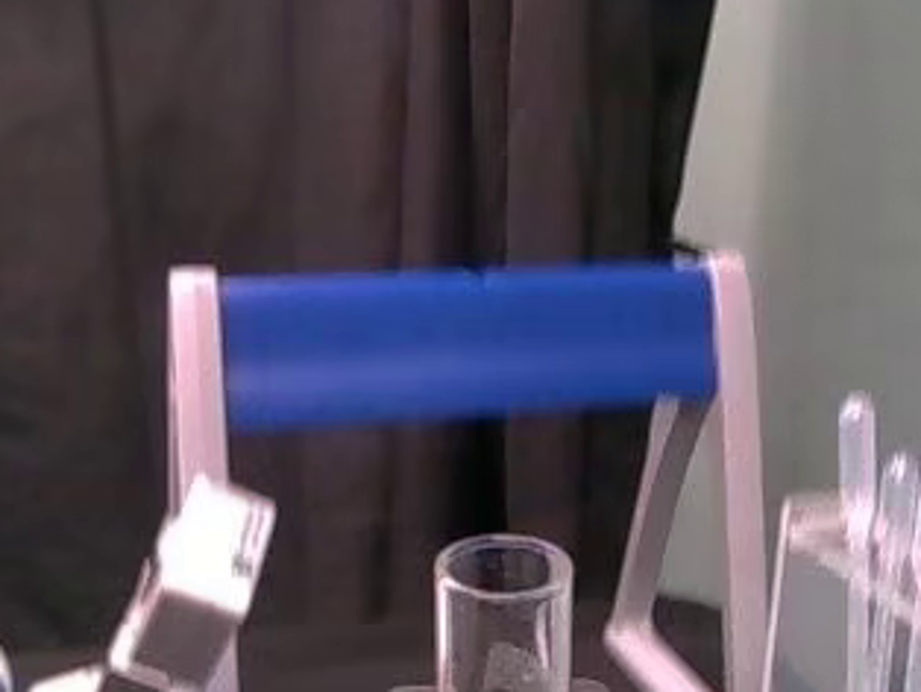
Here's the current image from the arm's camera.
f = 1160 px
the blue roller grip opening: 7.3 centimeters
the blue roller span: 25.6 centimeters
